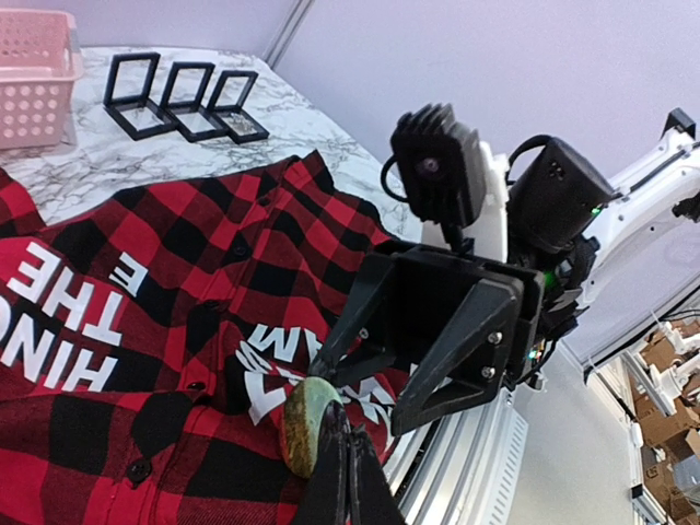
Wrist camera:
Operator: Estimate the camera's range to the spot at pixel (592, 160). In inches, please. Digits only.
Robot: 22.4
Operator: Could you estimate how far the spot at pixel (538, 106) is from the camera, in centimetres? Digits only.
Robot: 58.8
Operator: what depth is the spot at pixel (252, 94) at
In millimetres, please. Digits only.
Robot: 610
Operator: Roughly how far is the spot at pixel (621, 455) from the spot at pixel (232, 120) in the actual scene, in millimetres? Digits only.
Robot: 960
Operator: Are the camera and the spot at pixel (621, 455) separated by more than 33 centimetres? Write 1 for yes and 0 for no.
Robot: 1
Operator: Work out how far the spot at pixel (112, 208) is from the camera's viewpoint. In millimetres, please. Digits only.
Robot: 253
